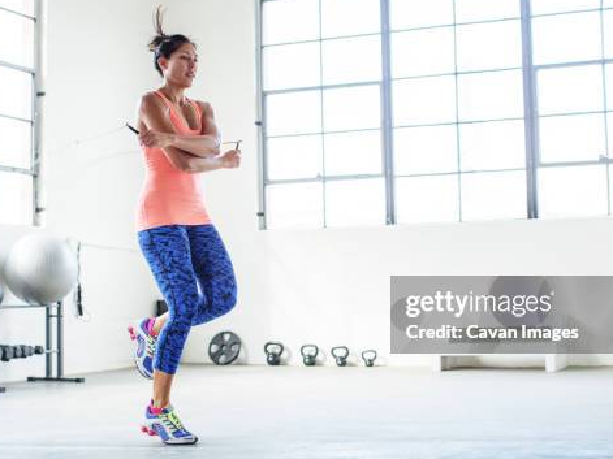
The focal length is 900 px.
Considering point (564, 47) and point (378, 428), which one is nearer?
point (378, 428)

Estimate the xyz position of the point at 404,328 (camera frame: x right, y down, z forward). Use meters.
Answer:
(0.83, 0.84, 7.64)

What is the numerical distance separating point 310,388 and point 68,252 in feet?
6.42

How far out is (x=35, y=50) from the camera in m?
7.18

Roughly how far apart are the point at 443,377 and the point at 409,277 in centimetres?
143

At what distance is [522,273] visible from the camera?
24.0 ft

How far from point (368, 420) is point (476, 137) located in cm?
411

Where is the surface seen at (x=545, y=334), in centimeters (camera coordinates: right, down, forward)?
(187, 82, 701)

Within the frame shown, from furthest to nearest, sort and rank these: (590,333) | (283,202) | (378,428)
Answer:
(283,202) > (590,333) > (378,428)

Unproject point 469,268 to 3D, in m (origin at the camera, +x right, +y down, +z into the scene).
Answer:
(1.35, 0.32, 7.46)

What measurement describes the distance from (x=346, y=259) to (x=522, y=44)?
2.34 metres

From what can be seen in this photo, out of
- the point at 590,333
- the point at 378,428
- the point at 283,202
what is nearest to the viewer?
the point at 378,428

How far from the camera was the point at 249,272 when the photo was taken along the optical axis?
820 centimetres

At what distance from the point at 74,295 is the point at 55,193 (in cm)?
85

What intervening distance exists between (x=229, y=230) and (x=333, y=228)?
1024 millimetres

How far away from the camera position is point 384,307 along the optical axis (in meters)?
7.72

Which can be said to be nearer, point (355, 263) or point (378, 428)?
point (378, 428)

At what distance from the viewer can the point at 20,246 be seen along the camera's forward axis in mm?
6271

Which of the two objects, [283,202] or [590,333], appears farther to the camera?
[283,202]

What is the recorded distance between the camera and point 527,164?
7.41 meters

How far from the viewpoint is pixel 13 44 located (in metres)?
7.03

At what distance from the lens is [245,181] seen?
8.30 meters

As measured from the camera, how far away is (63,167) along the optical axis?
7.26 m
